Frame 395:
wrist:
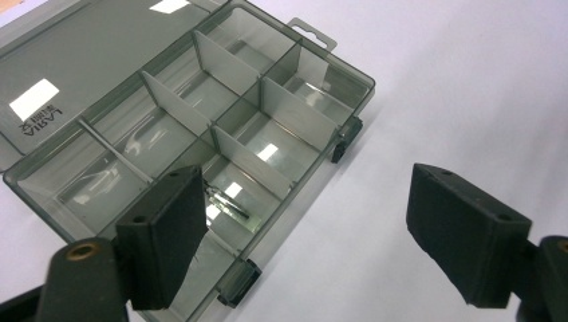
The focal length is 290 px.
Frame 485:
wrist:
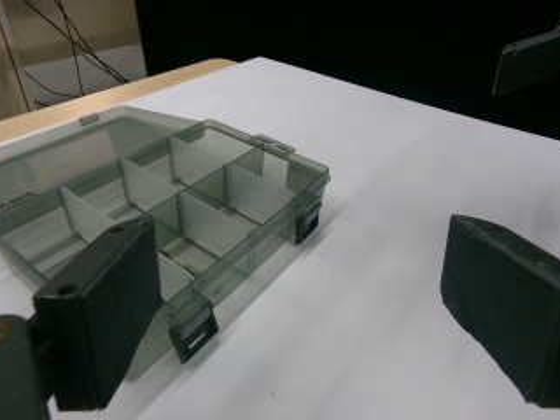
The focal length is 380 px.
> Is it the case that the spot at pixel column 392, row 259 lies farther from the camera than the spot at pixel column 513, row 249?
Yep.
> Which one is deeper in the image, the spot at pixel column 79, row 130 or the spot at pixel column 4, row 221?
spot at pixel column 79, row 130
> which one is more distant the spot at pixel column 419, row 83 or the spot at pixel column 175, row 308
spot at pixel column 419, row 83
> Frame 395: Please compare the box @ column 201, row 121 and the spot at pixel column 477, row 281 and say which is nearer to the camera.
spot at pixel column 477, row 281
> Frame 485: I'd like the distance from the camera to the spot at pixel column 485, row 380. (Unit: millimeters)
210
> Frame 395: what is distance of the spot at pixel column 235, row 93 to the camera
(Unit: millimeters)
235
